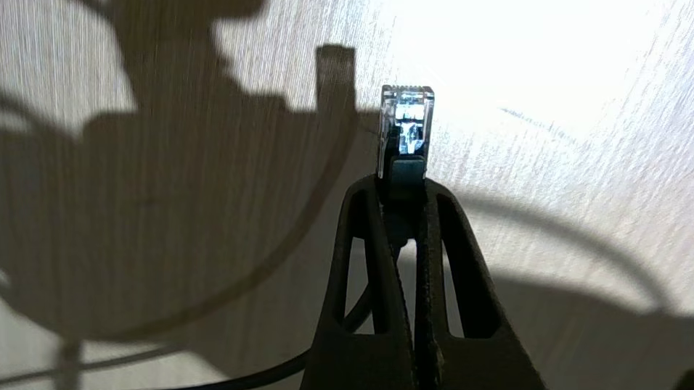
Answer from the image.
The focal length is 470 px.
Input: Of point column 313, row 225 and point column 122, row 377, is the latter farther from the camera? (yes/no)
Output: yes
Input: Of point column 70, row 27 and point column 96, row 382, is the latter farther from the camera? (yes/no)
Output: yes
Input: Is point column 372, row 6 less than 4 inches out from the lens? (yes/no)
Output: no
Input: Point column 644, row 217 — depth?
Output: 6.8 inches
